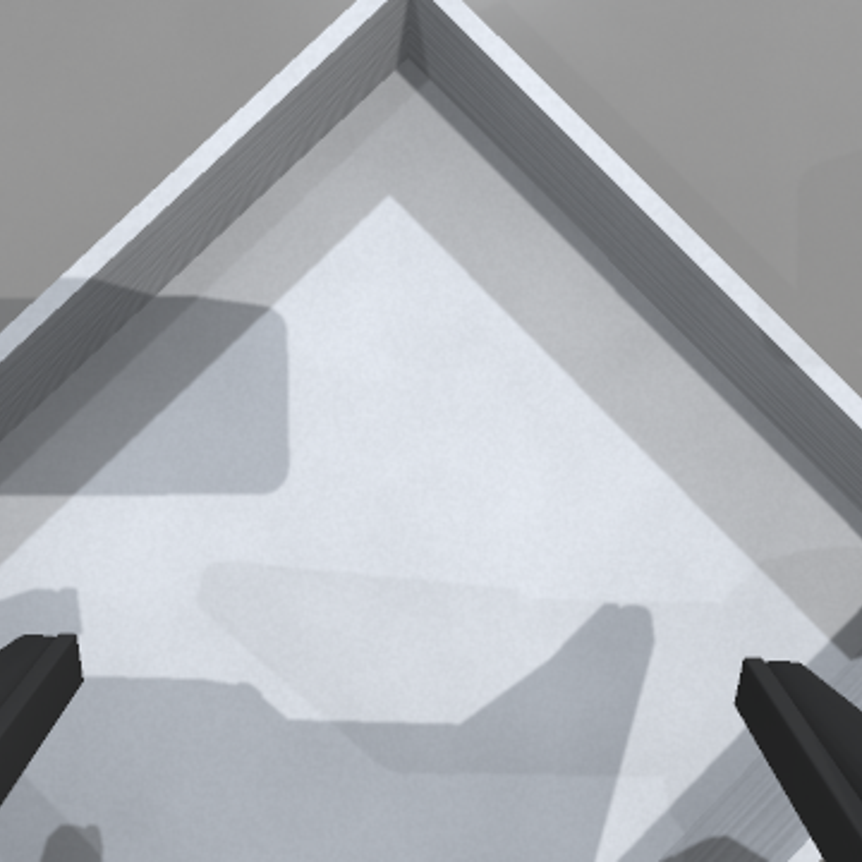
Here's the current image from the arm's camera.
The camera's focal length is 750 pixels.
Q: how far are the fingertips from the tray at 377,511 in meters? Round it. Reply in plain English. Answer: Distance from the claw tips to the tray at 377,511 is estimated at 0.03 metres.
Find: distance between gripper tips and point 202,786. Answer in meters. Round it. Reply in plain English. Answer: Straight-line range from the fingertips to point 202,786: 0.05 metres.
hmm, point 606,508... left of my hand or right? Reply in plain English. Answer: Aligning the TCP with point 606,508 requires a shift to the right.
